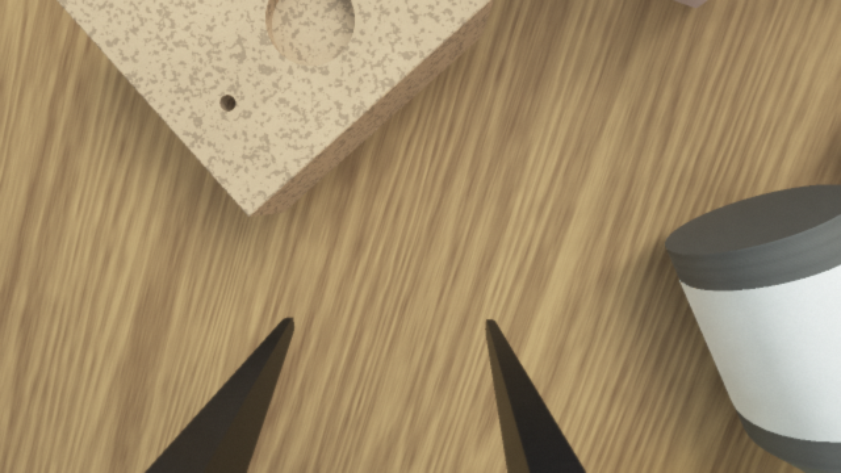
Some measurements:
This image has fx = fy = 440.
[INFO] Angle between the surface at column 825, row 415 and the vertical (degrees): 55
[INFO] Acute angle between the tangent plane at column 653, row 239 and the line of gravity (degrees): 90
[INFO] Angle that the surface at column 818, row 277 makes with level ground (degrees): 11
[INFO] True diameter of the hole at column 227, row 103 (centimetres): 0.6
